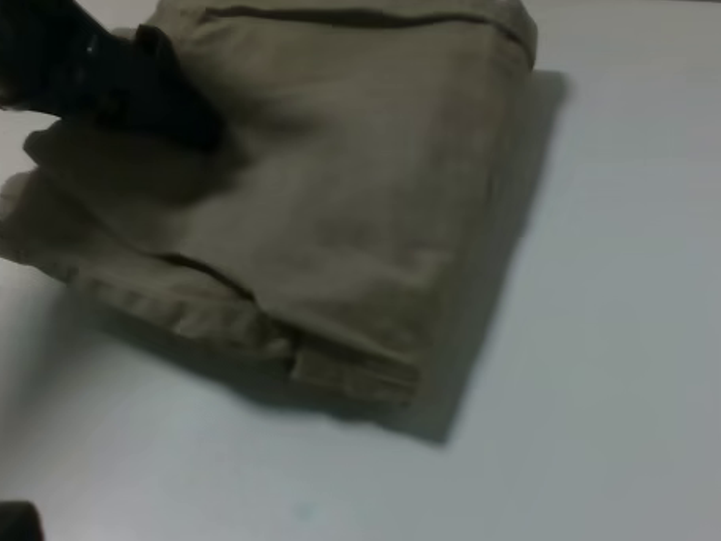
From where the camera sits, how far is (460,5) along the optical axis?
471 millimetres

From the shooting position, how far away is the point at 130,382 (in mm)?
394

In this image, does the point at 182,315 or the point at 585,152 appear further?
the point at 585,152

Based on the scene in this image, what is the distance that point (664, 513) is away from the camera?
1.092 ft

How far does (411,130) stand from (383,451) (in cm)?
14.2

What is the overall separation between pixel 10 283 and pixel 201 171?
0.364 ft

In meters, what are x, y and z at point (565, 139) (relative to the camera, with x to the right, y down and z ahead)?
(0.106, -0.067, 0.495)

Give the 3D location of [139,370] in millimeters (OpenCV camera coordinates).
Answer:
(-92, 42, 397)

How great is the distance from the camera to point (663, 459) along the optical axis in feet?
1.145

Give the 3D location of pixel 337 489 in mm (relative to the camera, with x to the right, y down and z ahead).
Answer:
(-9, 81, 349)

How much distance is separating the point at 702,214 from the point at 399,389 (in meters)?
0.187

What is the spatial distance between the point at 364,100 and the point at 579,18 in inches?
7.97

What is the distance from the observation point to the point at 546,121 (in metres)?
0.507

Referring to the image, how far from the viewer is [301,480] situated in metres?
0.353

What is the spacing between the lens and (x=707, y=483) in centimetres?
34.0

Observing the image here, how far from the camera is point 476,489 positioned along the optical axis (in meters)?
0.345

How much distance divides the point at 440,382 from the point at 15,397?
174 mm

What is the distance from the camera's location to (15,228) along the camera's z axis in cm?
38.8

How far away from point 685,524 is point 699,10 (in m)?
0.353

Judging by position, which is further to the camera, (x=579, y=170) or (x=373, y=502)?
(x=579, y=170)
